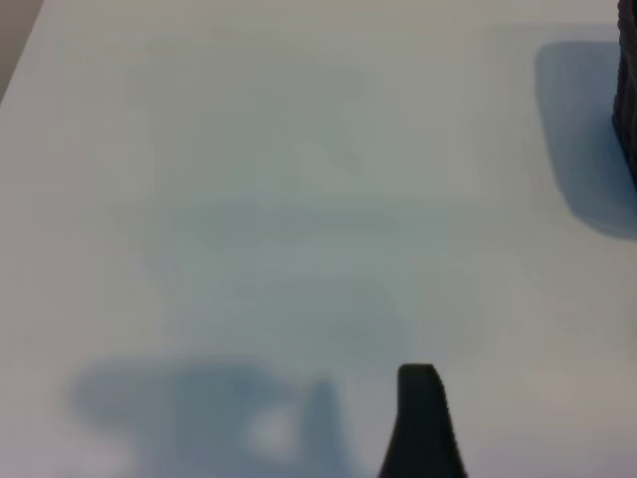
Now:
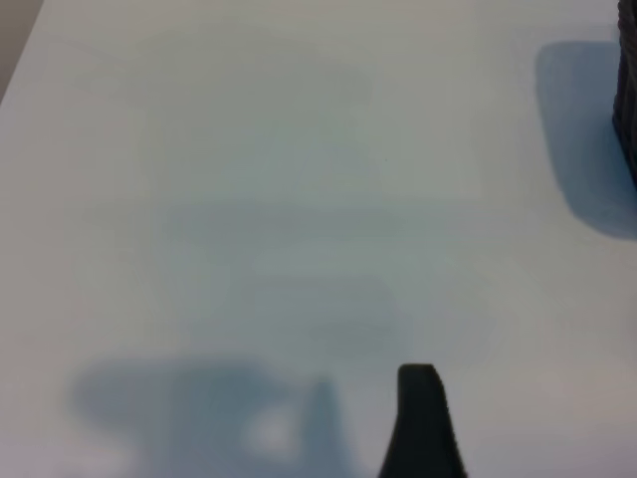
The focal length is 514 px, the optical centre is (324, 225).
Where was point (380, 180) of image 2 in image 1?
[379, 181]
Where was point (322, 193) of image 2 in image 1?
[322, 194]
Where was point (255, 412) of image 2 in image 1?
[254, 413]
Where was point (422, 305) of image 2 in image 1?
[421, 305]
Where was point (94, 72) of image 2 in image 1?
[92, 72]
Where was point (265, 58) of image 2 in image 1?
[264, 58]
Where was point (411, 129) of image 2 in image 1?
[410, 130]
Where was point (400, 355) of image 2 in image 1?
[399, 355]
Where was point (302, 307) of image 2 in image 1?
[301, 307]
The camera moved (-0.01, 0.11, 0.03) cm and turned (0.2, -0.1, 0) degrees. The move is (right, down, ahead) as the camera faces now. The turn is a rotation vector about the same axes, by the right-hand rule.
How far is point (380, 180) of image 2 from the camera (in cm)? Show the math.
Match in image 1: (379, 181)
Lens distortion: small
Corrected for the turn = (379, 181) rotated by (-0.2, 0.1, 0) degrees = (380, 183)
Shift in y = 183 - 180 = 3 px, too small to triangulate
Depth by eye ~ 28.7 cm
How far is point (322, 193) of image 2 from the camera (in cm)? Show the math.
Match in image 1: (322, 194)
Lens distortion: small
Corrected for the turn = (322, 194) rotated by (-0.2, 0.1, 0) degrees = (323, 196)
Shift in y = 196 - 193 = 3 px, too small to triangulate
Depth by eye ~ 28.2 cm
